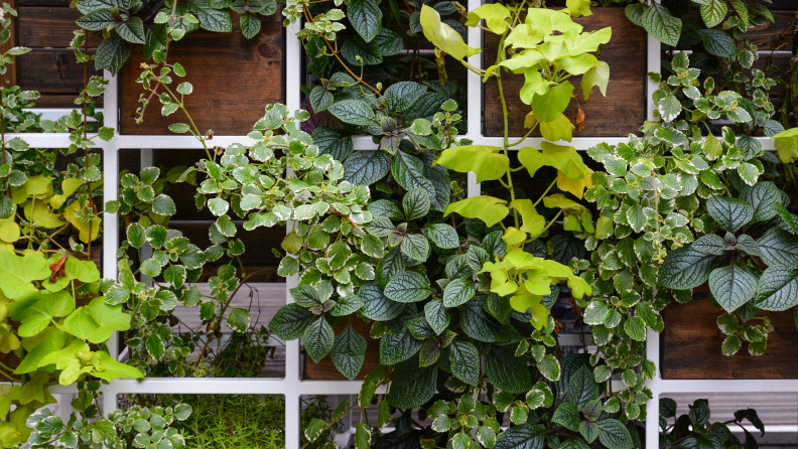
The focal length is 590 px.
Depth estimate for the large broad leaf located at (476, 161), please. Approximately 75.1 cm.
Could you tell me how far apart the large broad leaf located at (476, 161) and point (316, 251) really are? Approximately 24.2 cm.
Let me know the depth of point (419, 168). Approximately 78.8 cm.
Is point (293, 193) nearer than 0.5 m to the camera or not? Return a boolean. False
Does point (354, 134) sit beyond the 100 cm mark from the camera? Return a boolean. False
